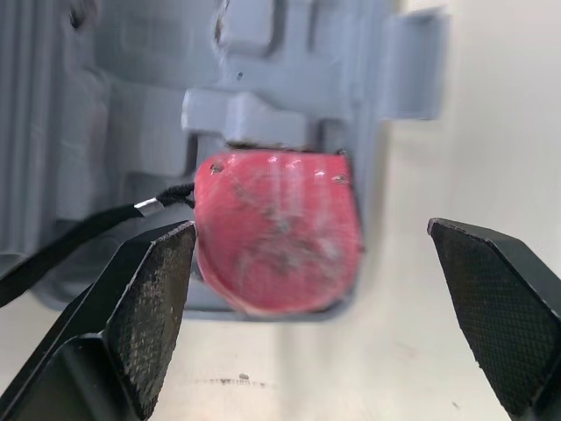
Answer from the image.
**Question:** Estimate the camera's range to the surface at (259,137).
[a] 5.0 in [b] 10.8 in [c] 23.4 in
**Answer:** a

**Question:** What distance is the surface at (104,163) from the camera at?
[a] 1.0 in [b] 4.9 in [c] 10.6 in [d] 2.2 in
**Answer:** b

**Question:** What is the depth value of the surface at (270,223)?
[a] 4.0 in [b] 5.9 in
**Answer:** a

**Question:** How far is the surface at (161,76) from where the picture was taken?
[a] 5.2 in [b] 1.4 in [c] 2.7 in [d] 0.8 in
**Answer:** a

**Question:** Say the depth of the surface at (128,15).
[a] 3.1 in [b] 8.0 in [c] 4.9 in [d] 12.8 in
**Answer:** c

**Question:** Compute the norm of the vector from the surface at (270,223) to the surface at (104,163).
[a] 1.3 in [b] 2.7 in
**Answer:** b

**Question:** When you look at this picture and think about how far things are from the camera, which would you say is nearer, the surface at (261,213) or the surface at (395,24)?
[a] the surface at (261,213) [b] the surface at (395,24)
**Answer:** a

